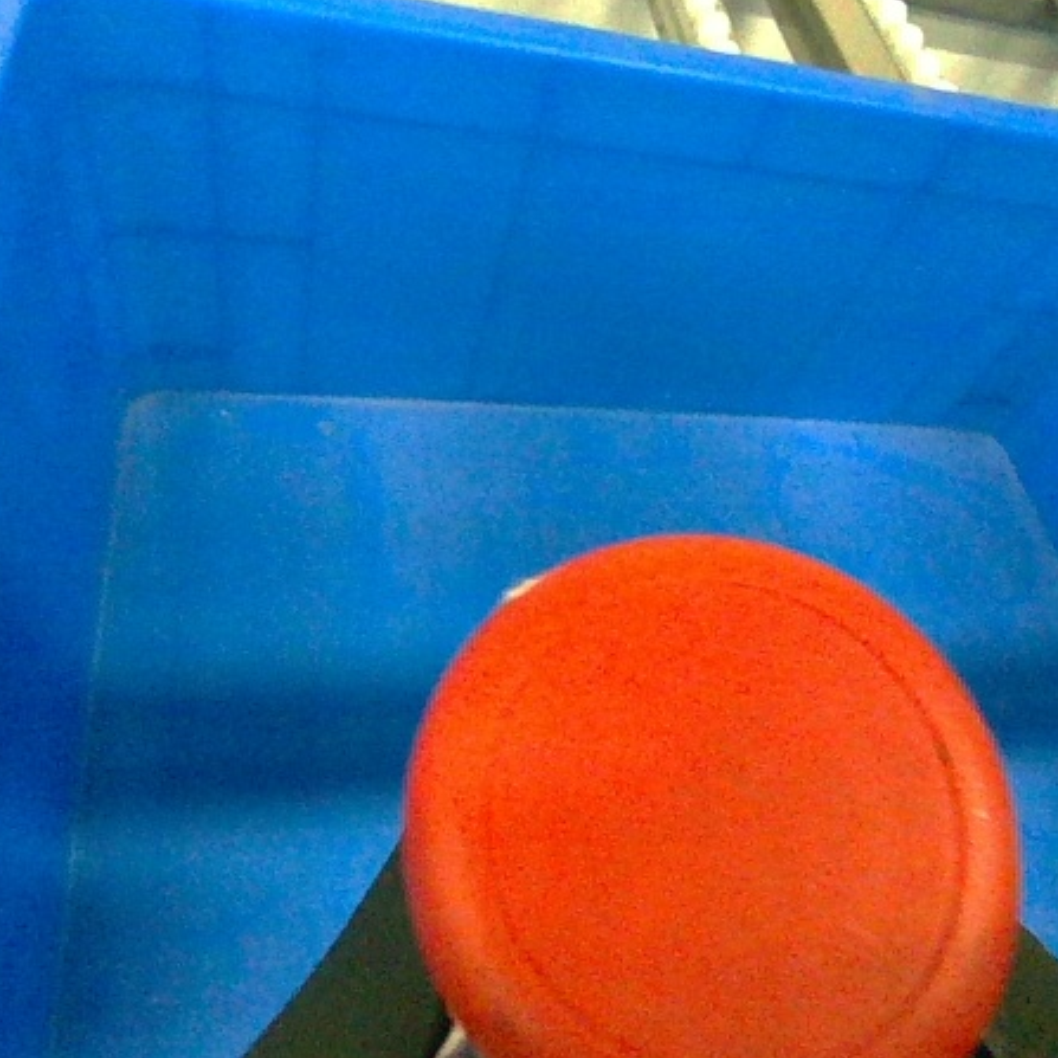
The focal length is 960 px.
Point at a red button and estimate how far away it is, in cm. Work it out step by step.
Position in the image: (711, 808)
Endpoints: (405, 807), (1014, 807)
Size in the image = 1014 − 405 = 609 px
Real size ≈ 4.1 cm
Depth = focal length × real size ÷ size in the image = 960 × 4.1 ÷ 609 = 6.5 cm
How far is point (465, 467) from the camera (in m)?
0.372
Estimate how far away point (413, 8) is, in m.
0.252
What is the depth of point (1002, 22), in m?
0.954
